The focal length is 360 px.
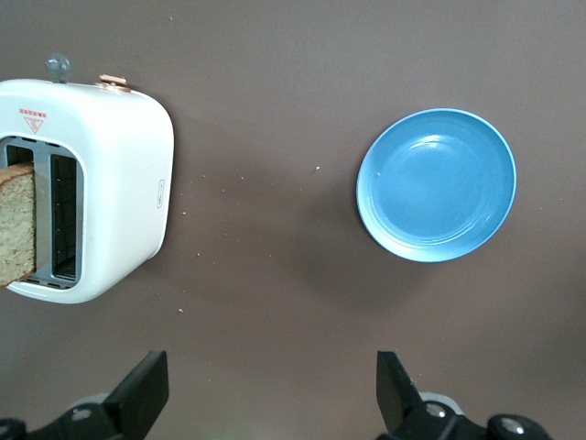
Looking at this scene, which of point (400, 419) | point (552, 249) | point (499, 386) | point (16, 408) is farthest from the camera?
point (16, 408)

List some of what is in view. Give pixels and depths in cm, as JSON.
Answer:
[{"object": "bread slice", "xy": [16, 224], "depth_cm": 32.9}]

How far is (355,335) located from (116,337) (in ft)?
1.27

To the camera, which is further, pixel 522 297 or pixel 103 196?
pixel 522 297

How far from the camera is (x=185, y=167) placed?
0.49 meters

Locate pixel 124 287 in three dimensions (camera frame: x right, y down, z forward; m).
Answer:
(-0.267, 0.098, 0.547)

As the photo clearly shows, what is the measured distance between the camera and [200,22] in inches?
17.05

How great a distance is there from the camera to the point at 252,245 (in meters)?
0.51

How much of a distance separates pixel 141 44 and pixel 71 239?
0.26 metres

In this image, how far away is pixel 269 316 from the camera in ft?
1.79

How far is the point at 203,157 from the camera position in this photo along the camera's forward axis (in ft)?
1.58

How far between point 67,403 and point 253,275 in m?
0.43

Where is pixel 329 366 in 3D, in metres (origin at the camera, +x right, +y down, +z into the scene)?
(0.053, 0.227, 0.565)

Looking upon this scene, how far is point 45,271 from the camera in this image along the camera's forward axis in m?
0.36

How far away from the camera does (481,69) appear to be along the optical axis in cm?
42.9

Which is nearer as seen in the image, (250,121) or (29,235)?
(29,235)

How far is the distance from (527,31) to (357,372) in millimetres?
519

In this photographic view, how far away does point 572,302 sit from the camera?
509 millimetres
